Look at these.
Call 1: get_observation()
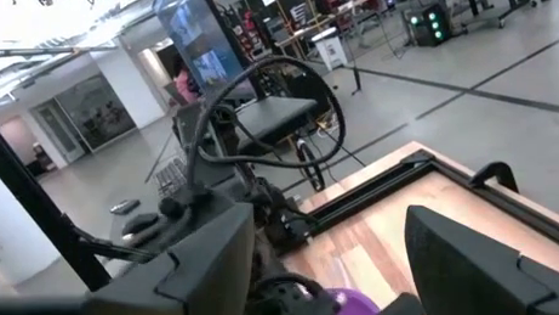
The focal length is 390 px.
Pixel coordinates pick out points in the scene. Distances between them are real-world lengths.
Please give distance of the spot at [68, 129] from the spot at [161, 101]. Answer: The spot at [68, 129] and the spot at [161, 101] sit about 1.30 m from each other.
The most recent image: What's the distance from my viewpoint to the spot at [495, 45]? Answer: The depth of the spot at [495, 45] is 3.82 m.
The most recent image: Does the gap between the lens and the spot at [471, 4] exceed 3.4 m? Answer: Yes.
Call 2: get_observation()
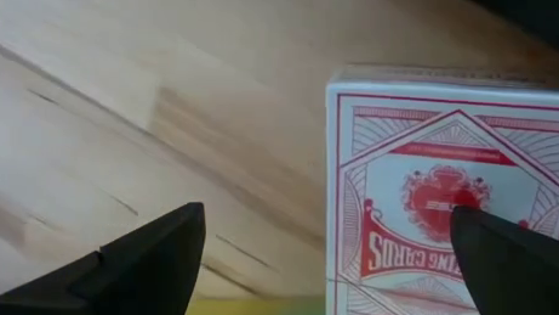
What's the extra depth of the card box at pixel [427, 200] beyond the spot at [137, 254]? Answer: The camera's distance to the card box at pixel [427, 200] is greater than its distance to the spot at [137, 254] by 0.04 m.
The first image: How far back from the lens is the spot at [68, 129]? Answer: From the lens, the spot at [68, 129] is about 5.50 m away.
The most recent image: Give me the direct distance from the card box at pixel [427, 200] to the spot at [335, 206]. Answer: The straight-line distance between the card box at pixel [427, 200] and the spot at [335, 206] is 0.03 m.
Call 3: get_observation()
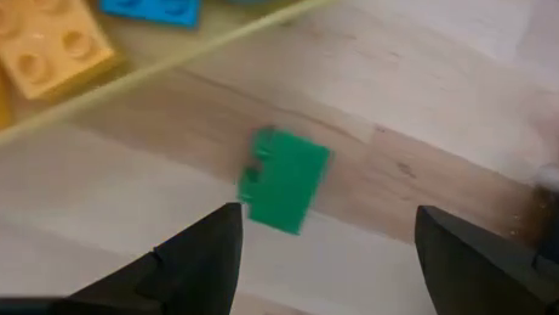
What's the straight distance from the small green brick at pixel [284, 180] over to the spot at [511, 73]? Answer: The 3D distance between the small green brick at pixel [284, 180] and the spot at [511, 73] comes to 0.11 m.
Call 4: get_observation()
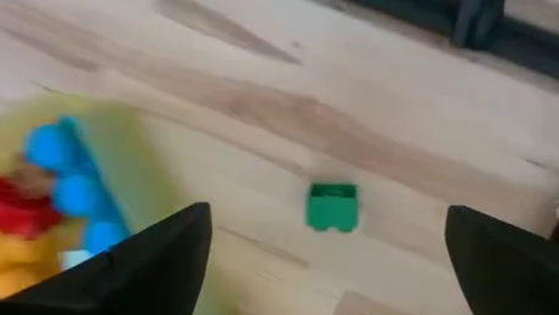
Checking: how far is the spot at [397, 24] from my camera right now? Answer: The distance between the lens and the spot at [397, 24] is 0.24 m.
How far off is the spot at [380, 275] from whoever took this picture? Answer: The camera is separated from the spot at [380, 275] by 0.28 m.
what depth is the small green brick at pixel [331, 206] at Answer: The range from the camera to the small green brick at pixel [331, 206] is 0.25 m.
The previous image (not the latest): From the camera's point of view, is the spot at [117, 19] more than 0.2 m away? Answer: No.
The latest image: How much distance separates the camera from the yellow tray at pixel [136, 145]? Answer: The yellow tray at pixel [136, 145] sits 0.29 m from the camera.
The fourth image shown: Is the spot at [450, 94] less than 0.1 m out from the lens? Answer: No.
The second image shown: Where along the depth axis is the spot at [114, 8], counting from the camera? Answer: The camera sees the spot at [114, 8] at a depth of 0.14 m.
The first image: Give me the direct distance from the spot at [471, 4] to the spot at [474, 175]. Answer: Measured in 3D, the distance from the spot at [471, 4] to the spot at [474, 175] is 4.69 m.
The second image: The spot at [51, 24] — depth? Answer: The spot at [51, 24] sits 0.15 m from the camera.
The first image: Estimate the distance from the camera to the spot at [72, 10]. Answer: The spot at [72, 10] is at a depth of 4.66 m.
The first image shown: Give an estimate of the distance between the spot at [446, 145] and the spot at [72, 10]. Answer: Measured in 3D, the distance from the spot at [446, 145] to the spot at [72, 10] is 4.39 m.
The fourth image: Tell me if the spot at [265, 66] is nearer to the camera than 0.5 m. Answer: Yes.
